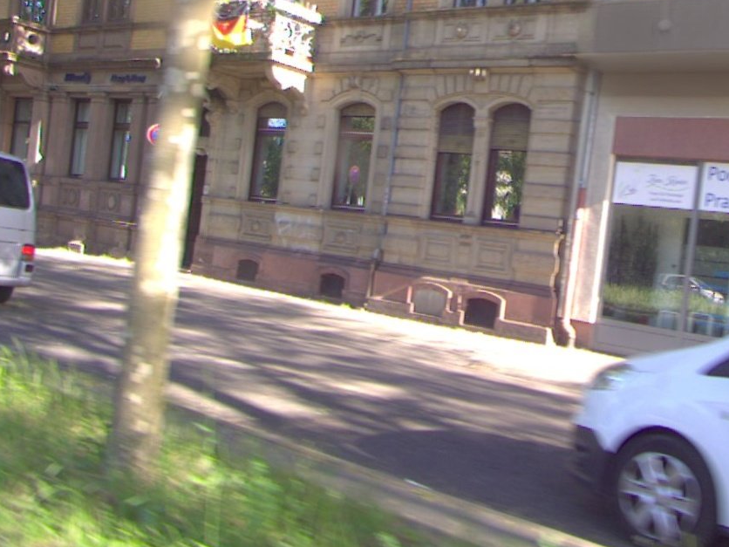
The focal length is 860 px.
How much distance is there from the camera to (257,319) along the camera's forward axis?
14138 millimetres

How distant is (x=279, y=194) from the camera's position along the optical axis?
18.8 meters

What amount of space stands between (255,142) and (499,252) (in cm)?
735

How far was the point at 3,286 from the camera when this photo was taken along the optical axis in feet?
37.5

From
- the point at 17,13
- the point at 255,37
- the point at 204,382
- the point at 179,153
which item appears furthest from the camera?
the point at 17,13

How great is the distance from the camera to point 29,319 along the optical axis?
10.9m

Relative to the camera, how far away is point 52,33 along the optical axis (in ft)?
83.0

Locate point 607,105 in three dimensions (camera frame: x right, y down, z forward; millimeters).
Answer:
(3850, -2599, 13271)

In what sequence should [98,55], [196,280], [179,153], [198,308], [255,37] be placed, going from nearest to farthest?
1. [179,153]
2. [198,308]
3. [255,37]
4. [196,280]
5. [98,55]

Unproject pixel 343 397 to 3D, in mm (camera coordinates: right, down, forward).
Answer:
(-162, 1051, 7807)

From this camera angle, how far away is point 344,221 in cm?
1743

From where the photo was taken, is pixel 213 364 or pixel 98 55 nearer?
pixel 213 364

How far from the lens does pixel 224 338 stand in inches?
444

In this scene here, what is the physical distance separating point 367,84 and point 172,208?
1348 cm

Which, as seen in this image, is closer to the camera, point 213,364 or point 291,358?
point 213,364

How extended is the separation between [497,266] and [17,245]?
710 centimetres

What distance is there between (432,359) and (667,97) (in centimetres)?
535

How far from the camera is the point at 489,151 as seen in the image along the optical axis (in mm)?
15128

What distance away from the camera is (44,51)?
1001 inches

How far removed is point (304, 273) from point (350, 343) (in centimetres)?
594

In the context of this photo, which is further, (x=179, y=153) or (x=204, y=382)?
(x=204, y=382)

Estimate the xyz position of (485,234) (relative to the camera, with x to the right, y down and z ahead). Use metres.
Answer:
(2.10, -0.65, 14.84)

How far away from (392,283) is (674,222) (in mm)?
5280
